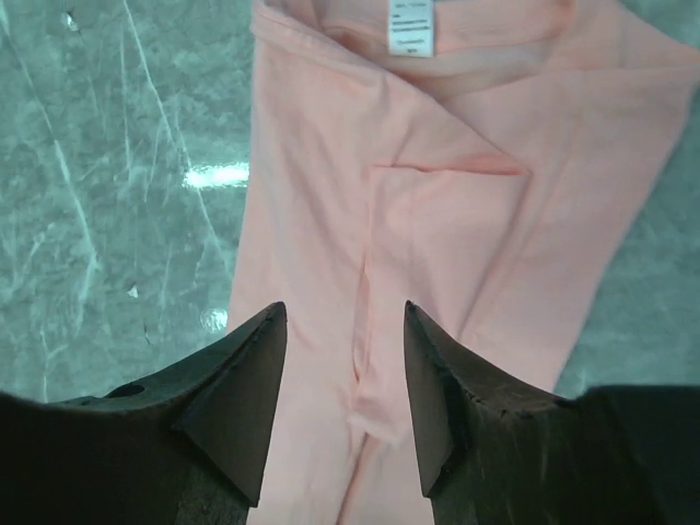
The straight-line distance between the gripper tips and the shirt at <438, 219> is 0.139 meters.
